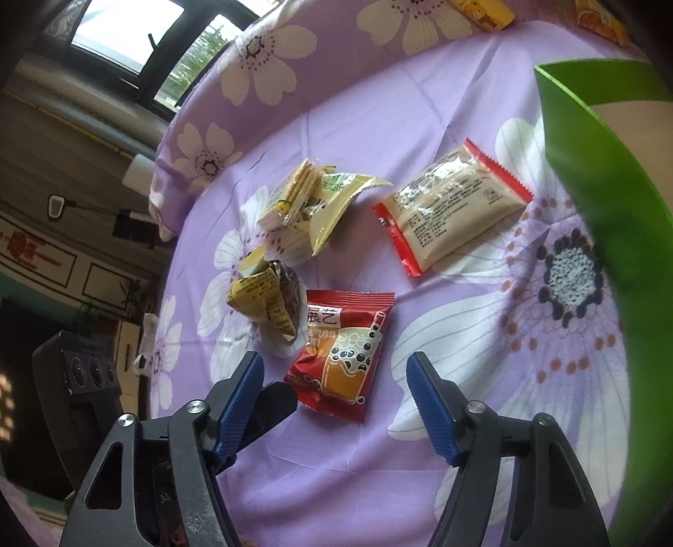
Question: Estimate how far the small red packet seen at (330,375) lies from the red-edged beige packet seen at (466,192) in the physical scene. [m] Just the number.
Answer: 0.139

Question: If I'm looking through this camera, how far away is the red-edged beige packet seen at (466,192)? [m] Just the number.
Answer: 0.138

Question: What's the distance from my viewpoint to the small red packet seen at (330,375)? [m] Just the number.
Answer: 0.148

